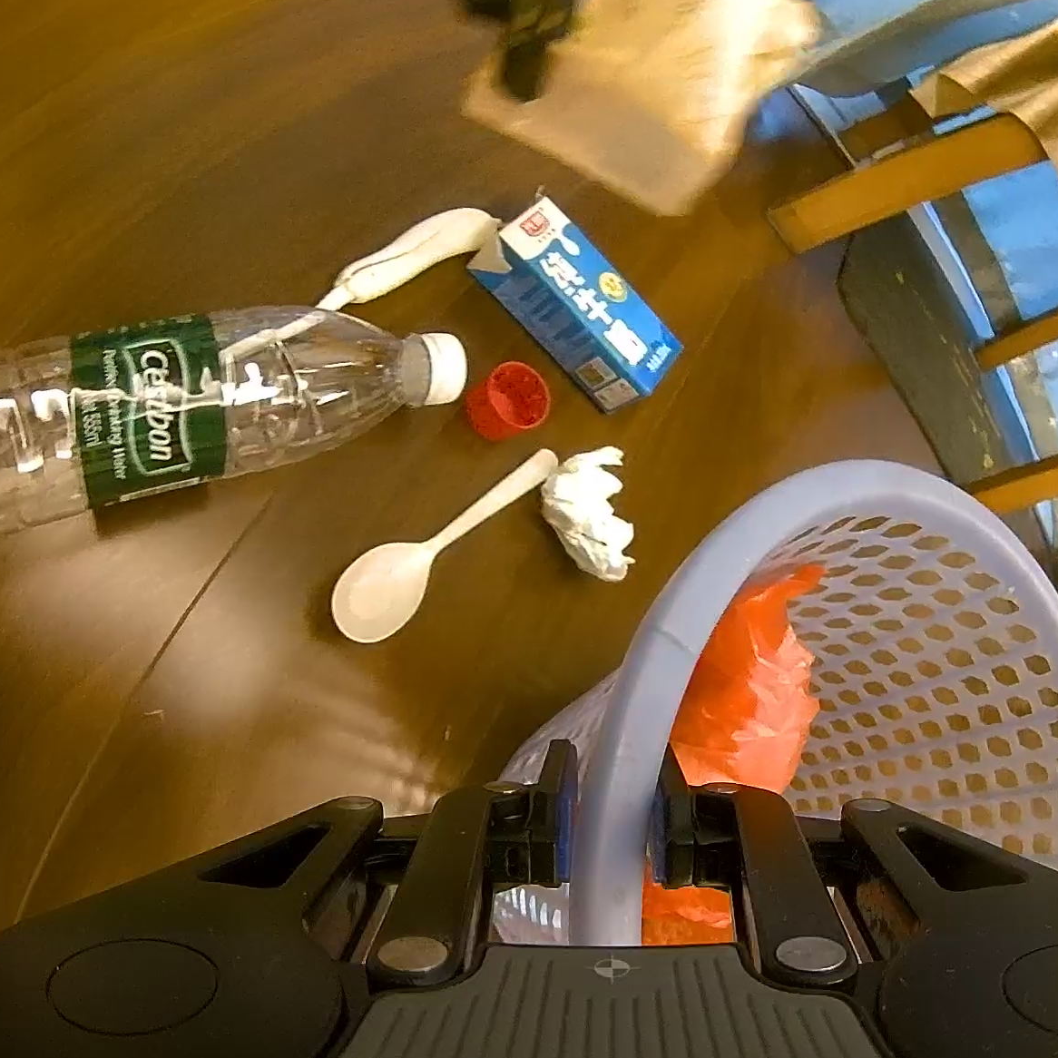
Which half of the photo would you search to find the wooden chair seen at (x=931, y=178), right or left? right
In a horizontally mirrored copy of this shot, the crumpled tissue seen at (x=591, y=514) sits on which side of the white wrapper seen at (x=405, y=259), left or right? left
Pulling the wooden chair seen at (x=931, y=178) to centre it in the picture: is the trailing edge its left or right side? right
